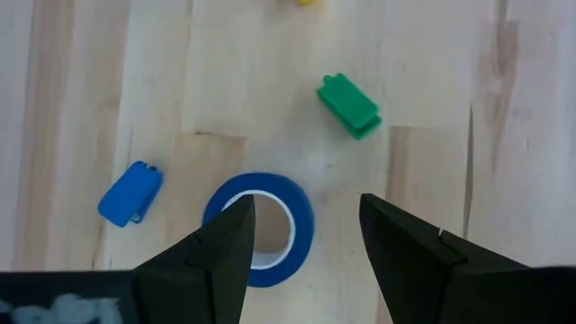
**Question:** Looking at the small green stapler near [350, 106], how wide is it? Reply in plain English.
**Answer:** The width of the small green stapler near [350, 106] is 2 centimetres.

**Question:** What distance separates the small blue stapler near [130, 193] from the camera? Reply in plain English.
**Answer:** Along the camera's viewing axis, the small blue stapler near [130, 193] is 18 centimetres out.

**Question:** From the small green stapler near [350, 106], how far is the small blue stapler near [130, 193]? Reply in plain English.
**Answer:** Straight-line distance, the small green stapler near [350, 106] to the small blue stapler near [130, 193]: 14 centimetres.

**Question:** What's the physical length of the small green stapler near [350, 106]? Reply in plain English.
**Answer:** Based on the photo, the length of the small green stapler near [350, 106] is estimated at 4 centimetres.

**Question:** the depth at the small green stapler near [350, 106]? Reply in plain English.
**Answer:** In this image, the depth of the small green stapler near [350, 106] is roughly 16 centimetres.

